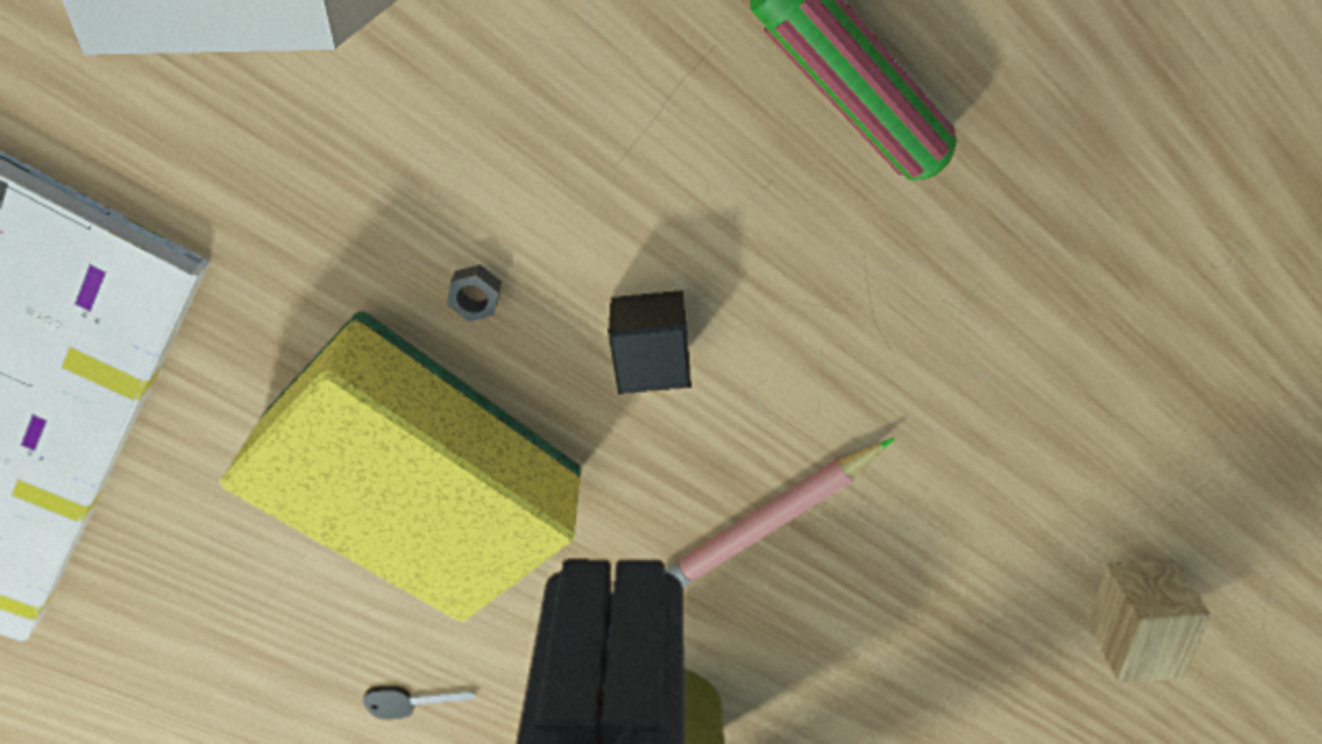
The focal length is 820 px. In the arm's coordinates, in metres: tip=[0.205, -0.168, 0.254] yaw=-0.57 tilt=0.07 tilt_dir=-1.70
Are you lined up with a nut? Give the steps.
Nut: at (469, 304)
Spot straight below the gripper: (632, 203)
Offset right in the picture: about -0.057 m
Offset up in the picture: about -0.035 m
Picture right, in the arm's axes = (cos(yaw), sin(yaw)) = (cos(-0.57), sin(-0.57)) = (0.842, -0.540)
Picture up, in the arm's axes = (-sin(yaw), cos(yaw)) = (0.540, 0.842)
Move = offset right * picture right + offset up * picture up = -0.057 * (0.842, -0.540) + (-0.035) * (0.540, 0.842) = (-0.067, 0.001) m
Goal = tip + move = (0.205, -0.168) + (-0.067, 0.001) = (0.138, -0.167) m
Distance to move = sqrt((-0.067)^2 + 0.001^2) = 0.067 m
Lined up (within 0.02 m)? 0.067 >= 0.02, so no
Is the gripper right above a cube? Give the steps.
Cube: at (649, 342)
Spot straight below the gripper: (632, 203)
Offset right in the picture: about 0.005 m
Offset up in the picture: about -0.037 m
Picture right, in the arm's axes = (cos(yaw), sin(yaw)) = (cos(-0.57), sin(-0.57)) = (0.842, -0.540)
Picture up, in the arm's axes = (-sin(yaw), cos(yaw)) = (0.540, 0.842)
Move = offset right * picture right + offset up * picture up = 0.005 * (0.842, -0.540) + (-0.037) * (0.540, 0.842) = (-0.016, -0.034) m
Goal = tip + move = (0.205, -0.168) + (-0.016, -0.034) = (0.189, -0.202) m
Distance to move = sqrt((-0.016)^2 + (-0.034)^2) = 0.038 m
Lined up (within 0.02 m)? 0.038 >= 0.02, so no
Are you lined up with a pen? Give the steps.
Pen: at (775, 513)
Spot straight below the gripper: (632, 203)
Offset right in the picture: about 0.055 m
Offset up in the picture: about -0.130 m
Picture right, in the arm's axes = (cos(yaw), sin(yaw)) = (cos(-0.57), sin(-0.57)) = (0.842, -0.540)
Picture up, in the arm's axes = (-sin(yaw), cos(yaw)) = (0.540, 0.842)
Move = offset right * picture right + offset up * picture up = 0.055 * (0.842, -0.540) + (-0.130) * (0.540, 0.842) = (-0.024, -0.139) m
Goal = tip + move = (0.205, -0.168) + (-0.024, -0.139) = (0.181, -0.307) m
Distance to move = sqrt((-0.024)^2 + (-0.139)^2) = 0.141 m
Lined up (within 0.02 m)? 0.141 >= 0.02, so no
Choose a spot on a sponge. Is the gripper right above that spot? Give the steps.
Sponge: at (407, 472)
Spot straight below the gripper: (632, 203)
Offset right in the picture: about -0.077 m
Offset up in the picture: about -0.079 m
Picture right, in the arm's axes = (cos(yaw), sin(yaw)) = (cos(-0.57), sin(-0.57)) = (0.842, -0.540)
Picture up, in the arm's axes = (-sin(yaw), cos(yaw)) = (0.540, 0.842)
Move = offset right * picture right + offset up * picture up = -0.077 * (0.842, -0.540) + (-0.079) * (0.540, 0.842) = (-0.107, -0.025) m
Goal = tip + move = (0.205, -0.168) + (-0.107, -0.025) = (0.098, -0.193) m
Distance to move = sqrt((-0.107)^2 + (-0.025)^2) = 0.110 m
Lined up (within 0.02 m)? 0.110 >= 0.02, so no
